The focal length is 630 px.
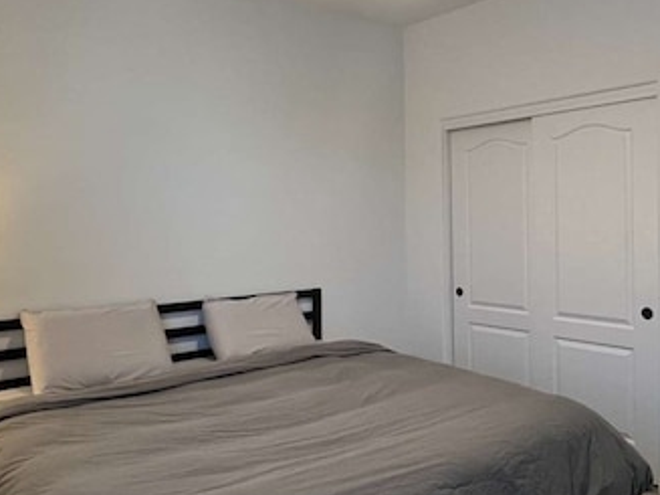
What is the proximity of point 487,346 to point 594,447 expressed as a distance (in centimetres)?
180

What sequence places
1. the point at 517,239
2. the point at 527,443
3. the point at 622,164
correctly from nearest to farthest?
the point at 527,443 → the point at 622,164 → the point at 517,239

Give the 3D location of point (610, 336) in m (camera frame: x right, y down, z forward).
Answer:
(1.53, 0.48, 3.28)

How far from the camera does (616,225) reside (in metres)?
3.21

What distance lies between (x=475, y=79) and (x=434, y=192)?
0.81 m

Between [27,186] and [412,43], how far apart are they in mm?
2616

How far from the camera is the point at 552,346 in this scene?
3.60 meters

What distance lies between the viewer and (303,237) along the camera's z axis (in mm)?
3971

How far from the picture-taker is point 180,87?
3520mm

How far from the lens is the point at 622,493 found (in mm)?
2247

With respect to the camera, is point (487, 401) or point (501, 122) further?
point (501, 122)

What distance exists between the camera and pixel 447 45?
13.4ft

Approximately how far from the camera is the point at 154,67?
11.3 feet

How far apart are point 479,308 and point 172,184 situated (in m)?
2.05

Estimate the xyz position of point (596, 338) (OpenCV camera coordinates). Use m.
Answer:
(1.48, 0.50, 3.35)

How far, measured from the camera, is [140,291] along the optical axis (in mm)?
3395

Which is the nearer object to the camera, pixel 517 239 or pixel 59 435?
pixel 59 435

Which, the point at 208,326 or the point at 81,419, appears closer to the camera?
the point at 81,419

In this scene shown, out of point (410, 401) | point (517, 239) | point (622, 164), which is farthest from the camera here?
point (517, 239)

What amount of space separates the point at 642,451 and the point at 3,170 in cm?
345

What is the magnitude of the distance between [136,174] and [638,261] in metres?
2.66

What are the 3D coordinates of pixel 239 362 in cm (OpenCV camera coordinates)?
(-41, 54, 301)

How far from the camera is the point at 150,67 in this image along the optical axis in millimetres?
3423
